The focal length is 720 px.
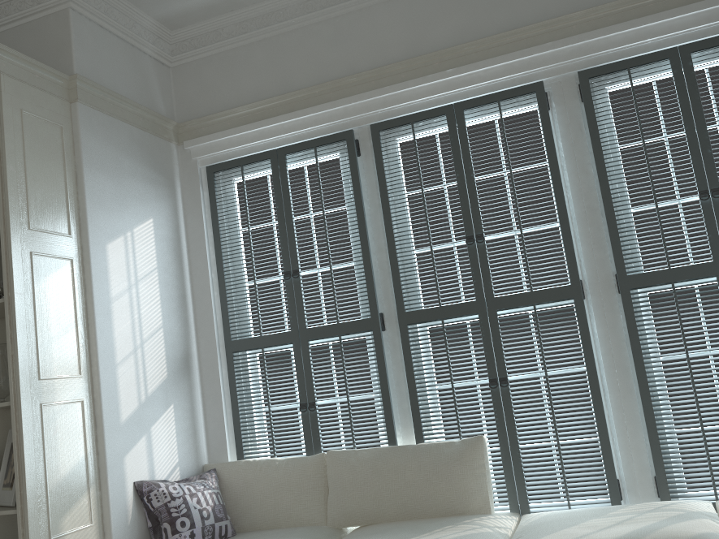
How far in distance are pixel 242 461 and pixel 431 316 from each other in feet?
3.98

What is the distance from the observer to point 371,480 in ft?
10.8

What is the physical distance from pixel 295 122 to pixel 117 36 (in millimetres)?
997

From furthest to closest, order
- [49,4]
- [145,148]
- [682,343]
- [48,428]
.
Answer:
[145,148] → [49,4] → [682,343] → [48,428]

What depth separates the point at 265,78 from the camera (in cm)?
388

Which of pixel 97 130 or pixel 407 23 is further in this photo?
pixel 407 23

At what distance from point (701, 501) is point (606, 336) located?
76cm

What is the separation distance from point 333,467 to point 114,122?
6.49ft

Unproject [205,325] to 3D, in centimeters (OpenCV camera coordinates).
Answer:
(-82, 30, 386)

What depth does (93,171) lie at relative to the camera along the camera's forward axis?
3302 millimetres

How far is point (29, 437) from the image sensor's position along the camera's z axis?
274cm

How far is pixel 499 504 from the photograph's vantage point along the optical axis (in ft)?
10.6

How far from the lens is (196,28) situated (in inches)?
157

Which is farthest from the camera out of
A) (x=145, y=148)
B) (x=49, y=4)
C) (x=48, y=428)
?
(x=145, y=148)

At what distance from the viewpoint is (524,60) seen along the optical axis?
3.40 meters

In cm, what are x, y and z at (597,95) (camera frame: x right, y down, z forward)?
(108, -79, 325)

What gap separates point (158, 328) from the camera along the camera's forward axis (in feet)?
11.7

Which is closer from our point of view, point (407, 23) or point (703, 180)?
point (703, 180)

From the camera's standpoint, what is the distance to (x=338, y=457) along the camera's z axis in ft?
11.3

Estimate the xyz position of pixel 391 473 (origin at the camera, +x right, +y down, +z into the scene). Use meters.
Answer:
(0.15, 0.93, 3.29)

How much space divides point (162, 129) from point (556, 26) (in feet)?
6.85

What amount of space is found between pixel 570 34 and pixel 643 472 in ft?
6.55

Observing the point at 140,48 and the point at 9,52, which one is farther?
the point at 140,48
